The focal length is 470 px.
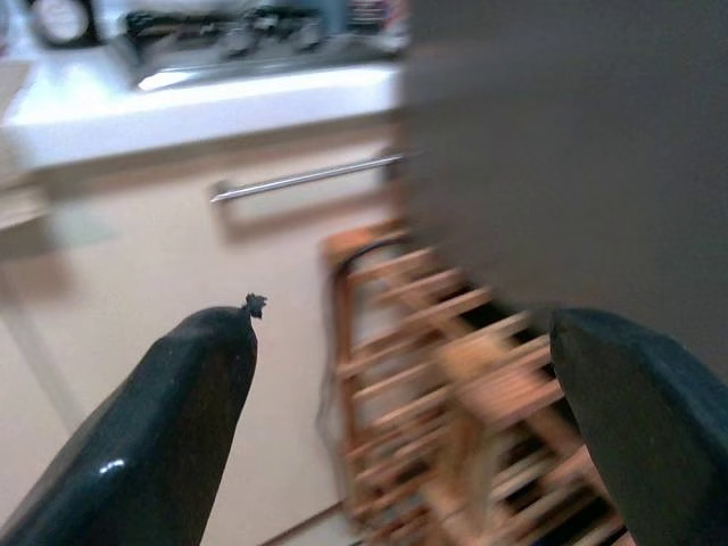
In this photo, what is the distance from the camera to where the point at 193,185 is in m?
0.420

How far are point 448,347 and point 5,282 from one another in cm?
36.8

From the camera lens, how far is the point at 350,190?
1.644 feet

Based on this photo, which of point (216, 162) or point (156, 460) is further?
point (216, 162)

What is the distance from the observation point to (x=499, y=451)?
0.363 meters

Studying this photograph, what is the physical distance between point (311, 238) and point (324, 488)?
478 mm

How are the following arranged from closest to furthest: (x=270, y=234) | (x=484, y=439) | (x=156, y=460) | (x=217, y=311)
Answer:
(x=156, y=460) < (x=217, y=311) < (x=484, y=439) < (x=270, y=234)

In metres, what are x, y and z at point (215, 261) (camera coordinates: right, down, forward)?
(-0.153, -0.011, 0.464)

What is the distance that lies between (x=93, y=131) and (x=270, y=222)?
171 mm

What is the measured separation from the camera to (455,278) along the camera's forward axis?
1.532 ft

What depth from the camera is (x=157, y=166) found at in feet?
1.305

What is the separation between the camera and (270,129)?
43.1 cm

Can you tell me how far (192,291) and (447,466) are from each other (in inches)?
11.79

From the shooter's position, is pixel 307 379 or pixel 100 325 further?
pixel 307 379

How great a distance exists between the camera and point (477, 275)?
1.473ft

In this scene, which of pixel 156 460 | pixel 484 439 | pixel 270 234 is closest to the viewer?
pixel 156 460

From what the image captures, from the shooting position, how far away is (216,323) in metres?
0.081

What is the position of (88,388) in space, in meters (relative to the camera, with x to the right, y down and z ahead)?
(-0.283, 0.118, 0.465)

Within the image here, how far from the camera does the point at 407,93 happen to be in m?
0.459

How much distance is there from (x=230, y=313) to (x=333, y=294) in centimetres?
44.7

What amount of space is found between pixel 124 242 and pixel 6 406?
0.642 ft

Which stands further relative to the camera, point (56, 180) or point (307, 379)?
point (307, 379)

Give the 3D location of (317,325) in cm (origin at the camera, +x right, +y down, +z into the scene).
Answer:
(-6.2, 6.7, 57.3)
